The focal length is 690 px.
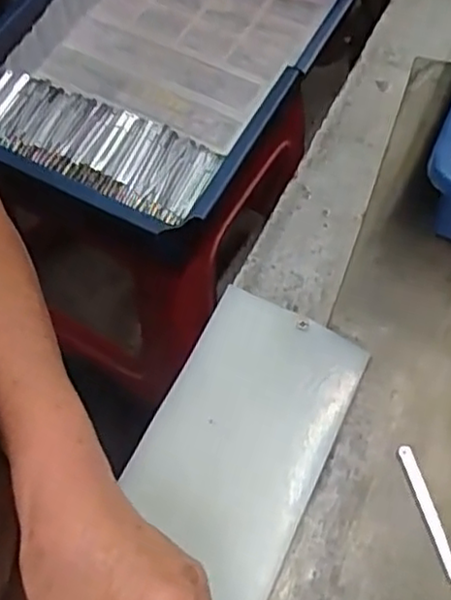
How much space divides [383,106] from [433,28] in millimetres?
82

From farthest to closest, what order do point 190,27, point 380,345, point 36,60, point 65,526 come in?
point 190,27 → point 36,60 → point 380,345 → point 65,526

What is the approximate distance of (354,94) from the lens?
0.490 meters

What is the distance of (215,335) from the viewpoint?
0.403 meters

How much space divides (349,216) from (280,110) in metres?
0.256

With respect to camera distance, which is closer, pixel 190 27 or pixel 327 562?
pixel 327 562

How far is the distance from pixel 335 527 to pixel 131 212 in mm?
293

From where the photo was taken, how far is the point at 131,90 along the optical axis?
0.687 m

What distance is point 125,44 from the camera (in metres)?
0.710

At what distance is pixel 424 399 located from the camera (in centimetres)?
39.8

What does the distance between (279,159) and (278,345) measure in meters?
0.475

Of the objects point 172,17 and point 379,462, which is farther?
point 172,17

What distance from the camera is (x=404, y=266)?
435 millimetres

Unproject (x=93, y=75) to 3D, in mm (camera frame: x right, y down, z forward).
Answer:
(-136, -233, 703)

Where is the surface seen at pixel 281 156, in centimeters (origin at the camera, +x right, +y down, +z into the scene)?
(6.7, -17.2, 82.5)

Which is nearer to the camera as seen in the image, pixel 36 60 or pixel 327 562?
pixel 327 562

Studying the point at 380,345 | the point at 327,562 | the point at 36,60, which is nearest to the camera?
the point at 327,562

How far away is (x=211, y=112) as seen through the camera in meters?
0.676

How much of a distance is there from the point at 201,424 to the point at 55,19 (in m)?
0.505

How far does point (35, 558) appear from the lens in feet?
0.899

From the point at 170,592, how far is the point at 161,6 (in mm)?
646

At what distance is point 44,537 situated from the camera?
273 millimetres

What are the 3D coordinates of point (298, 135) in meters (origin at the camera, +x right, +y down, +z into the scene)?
(0.082, -0.186, 0.777)
